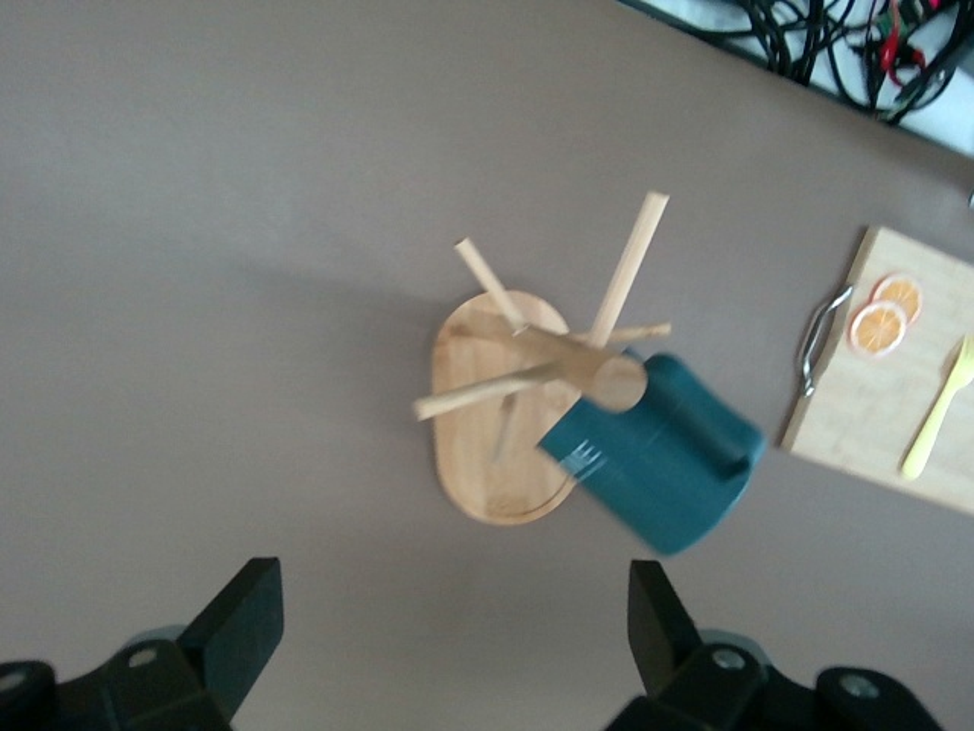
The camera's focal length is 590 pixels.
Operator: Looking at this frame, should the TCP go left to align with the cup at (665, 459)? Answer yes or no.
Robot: no
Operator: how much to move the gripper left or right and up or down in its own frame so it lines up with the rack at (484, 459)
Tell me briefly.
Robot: Move the gripper 0.3cm to the right and 5.2cm down.
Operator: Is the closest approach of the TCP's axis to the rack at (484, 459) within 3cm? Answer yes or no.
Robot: no
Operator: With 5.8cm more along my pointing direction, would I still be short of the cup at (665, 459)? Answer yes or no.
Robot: yes
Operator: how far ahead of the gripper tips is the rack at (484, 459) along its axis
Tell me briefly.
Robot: That'd be 38.1cm.
